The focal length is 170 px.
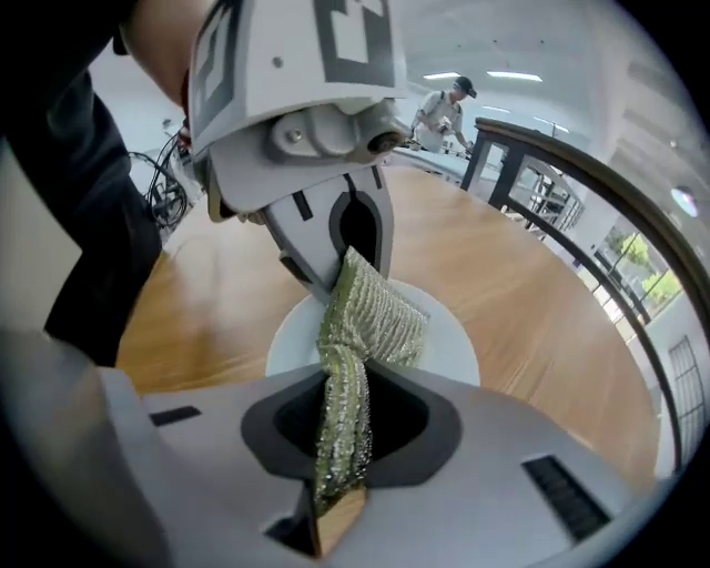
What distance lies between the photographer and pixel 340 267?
100 mm

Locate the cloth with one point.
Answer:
[366,323]

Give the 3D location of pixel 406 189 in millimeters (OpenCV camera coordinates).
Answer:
(137, -248, 409)

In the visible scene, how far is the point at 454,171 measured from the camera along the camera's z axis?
851 mm

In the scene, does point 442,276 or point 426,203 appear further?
point 426,203

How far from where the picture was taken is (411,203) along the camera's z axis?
0.338 m

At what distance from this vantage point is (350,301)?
0.107 meters

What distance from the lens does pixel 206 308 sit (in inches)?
5.54

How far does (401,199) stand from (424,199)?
6.6 centimetres

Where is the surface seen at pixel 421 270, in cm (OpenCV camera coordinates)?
(7.9, -1.3, 19.5)

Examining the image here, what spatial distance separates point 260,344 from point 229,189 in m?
0.121

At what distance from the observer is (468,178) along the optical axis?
540 millimetres

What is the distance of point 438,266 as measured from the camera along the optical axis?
0.661 feet

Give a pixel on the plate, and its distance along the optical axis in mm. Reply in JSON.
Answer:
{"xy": [449, 338], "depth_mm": 126}

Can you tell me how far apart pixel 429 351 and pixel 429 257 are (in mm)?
131

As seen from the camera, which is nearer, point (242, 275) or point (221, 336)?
point (221, 336)

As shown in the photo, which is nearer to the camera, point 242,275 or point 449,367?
point 449,367

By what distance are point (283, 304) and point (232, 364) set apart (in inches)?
2.72

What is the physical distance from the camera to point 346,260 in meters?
0.100
